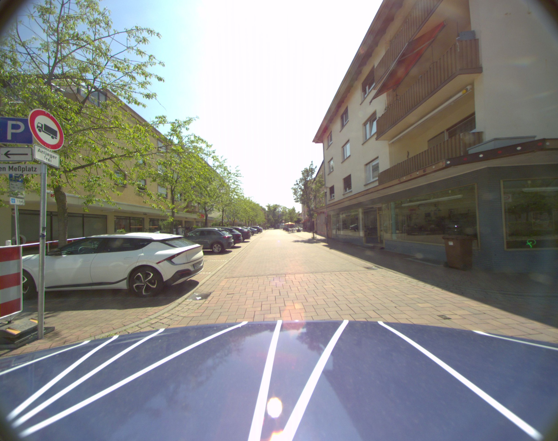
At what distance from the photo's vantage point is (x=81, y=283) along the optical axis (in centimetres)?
454

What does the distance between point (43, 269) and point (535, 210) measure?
1762cm

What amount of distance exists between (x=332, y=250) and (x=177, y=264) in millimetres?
9894

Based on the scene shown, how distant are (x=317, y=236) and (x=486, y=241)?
19912 mm

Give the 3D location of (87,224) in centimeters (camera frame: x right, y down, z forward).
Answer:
(-1386, 14, 1411)

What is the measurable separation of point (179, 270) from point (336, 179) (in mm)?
17032

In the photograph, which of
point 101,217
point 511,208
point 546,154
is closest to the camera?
point 546,154

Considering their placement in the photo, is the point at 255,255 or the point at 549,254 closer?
the point at 549,254

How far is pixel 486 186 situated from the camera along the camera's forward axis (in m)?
5.85

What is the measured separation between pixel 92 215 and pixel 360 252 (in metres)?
18.8

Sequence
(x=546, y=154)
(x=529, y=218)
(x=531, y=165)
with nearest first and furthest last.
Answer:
(x=546, y=154)
(x=531, y=165)
(x=529, y=218)

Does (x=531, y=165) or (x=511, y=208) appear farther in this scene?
(x=511, y=208)

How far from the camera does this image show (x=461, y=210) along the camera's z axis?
12.0 m

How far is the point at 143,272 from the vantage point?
4.60 meters

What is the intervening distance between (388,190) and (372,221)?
14.8 metres

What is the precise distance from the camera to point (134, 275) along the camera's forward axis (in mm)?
4821

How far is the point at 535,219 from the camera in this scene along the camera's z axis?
8.86 meters

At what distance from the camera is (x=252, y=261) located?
392 inches

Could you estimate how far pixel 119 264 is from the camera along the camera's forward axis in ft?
15.3

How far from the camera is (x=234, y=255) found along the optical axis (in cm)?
1218

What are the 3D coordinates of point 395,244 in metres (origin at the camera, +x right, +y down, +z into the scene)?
(6.05, 1.16, 10.26)

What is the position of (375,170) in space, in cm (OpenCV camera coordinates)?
(621, -336, 1271)
